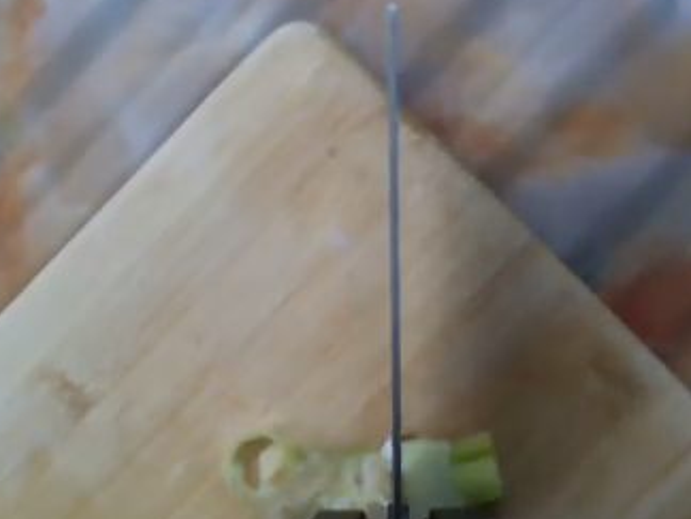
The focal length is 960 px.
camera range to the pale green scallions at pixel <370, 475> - 29.6 centimeters
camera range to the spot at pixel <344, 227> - 28.8 centimeters
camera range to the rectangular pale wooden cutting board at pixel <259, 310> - 29.3 centimeters
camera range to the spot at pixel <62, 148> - 30.8 centimeters
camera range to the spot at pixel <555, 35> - 29.5 centimeters
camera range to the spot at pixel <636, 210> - 30.0 centimeters
